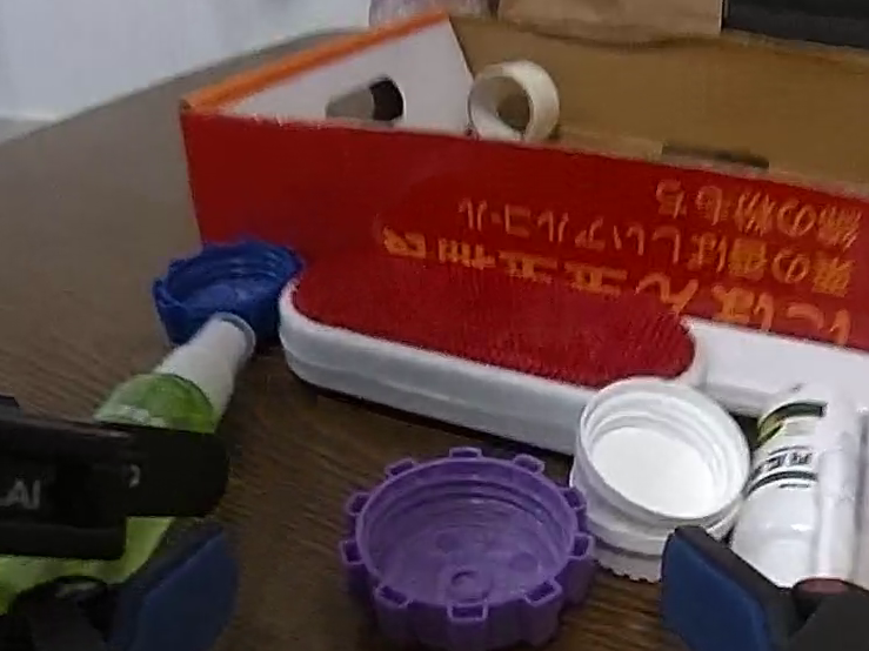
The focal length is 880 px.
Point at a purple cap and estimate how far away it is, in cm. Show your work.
Position in the image: (468, 544)
Opposite edges: (347, 583), (590, 527)
Span in pixels = √((590 − 347)² + (583 − 527)²) = 249 px
Physical span ≈ 5.3 cm
Depth = focal length × physical span / span in pixels = 880 × 5.3 / 249 = 18.7 cm
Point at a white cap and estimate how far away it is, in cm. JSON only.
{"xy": [662, 462], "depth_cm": 19.5}
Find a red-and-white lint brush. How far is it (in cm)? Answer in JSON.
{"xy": [497, 339], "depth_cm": 24.7}
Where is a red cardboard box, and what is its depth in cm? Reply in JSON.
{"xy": [639, 239], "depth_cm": 25.9}
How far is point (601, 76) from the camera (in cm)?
47.0
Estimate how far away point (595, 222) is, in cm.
26.3
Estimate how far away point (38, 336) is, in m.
0.310
